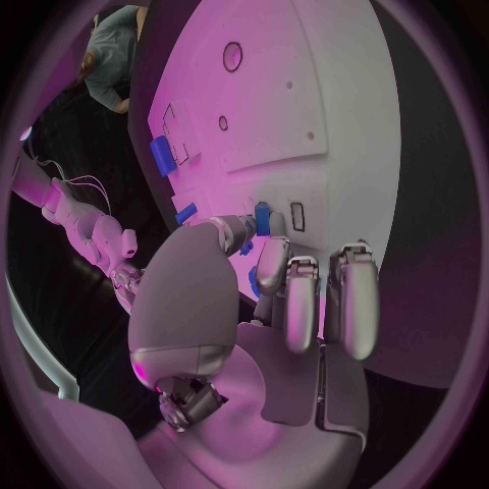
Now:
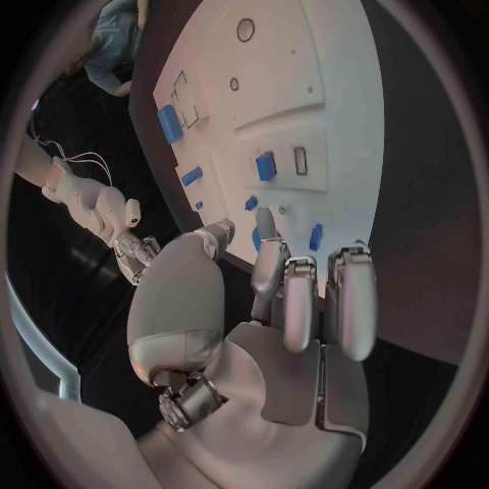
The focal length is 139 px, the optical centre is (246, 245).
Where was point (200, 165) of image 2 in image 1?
[194, 202]
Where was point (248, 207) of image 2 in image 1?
[243, 252]
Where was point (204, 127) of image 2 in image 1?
[196, 163]
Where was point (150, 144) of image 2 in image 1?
[148, 168]
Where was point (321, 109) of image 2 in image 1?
[323, 159]
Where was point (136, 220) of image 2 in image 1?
[132, 251]
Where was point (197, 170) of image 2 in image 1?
[191, 207]
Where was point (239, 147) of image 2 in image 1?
[232, 191]
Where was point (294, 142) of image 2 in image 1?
[291, 196]
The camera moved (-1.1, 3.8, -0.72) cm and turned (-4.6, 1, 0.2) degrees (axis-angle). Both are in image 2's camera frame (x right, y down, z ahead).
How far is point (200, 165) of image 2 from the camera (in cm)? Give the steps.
In image 1: (194, 202)
Lens distortion: too large to triangulate
Depth by eye ≈ 22.9 cm
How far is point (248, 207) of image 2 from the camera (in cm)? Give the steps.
In image 1: (243, 252)
Lens distortion: too large to triangulate
Depth by eye ≈ 20.5 cm
